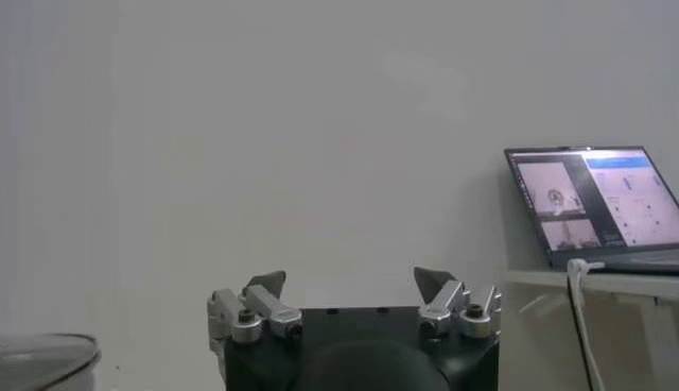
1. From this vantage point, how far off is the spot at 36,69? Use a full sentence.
Seen from the camera, the spot at 36,69 lies at a depth of 59.8 cm.
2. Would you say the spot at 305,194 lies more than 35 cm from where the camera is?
yes
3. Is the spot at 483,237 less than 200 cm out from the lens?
yes
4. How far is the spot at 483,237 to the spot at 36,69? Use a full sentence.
The real-world distance between the spot at 483,237 and the spot at 36,69 is approximately 87.8 cm.
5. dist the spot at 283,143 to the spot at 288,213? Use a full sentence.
From the spot at 283,143 to the spot at 288,213 it is 12.9 cm.
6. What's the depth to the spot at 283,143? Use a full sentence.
The camera depth at the spot at 283,143 is 65.4 cm.
